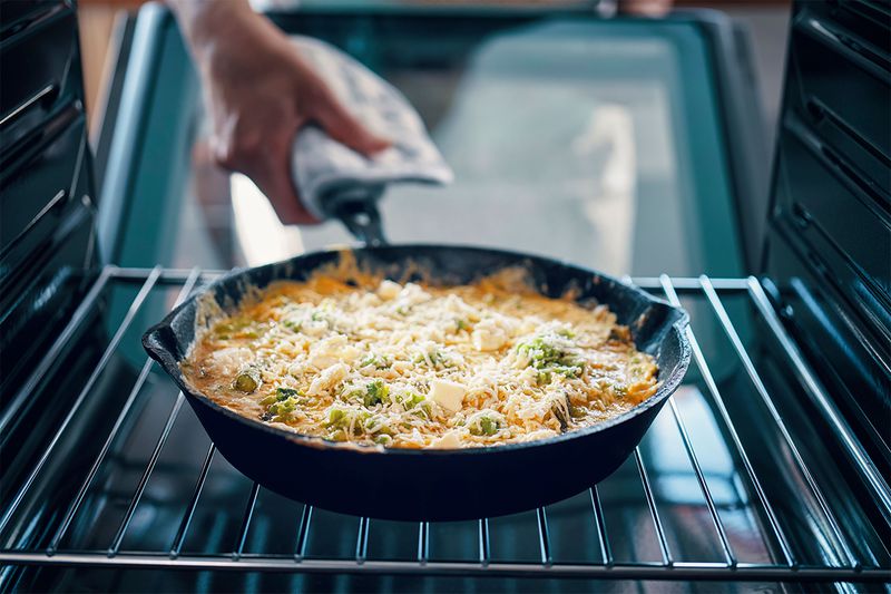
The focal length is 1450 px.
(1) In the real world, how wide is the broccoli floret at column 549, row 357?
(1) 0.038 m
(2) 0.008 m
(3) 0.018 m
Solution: (1)
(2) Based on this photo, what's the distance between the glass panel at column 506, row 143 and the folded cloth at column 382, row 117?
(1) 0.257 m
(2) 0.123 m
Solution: (2)
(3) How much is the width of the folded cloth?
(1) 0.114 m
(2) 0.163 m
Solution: (1)
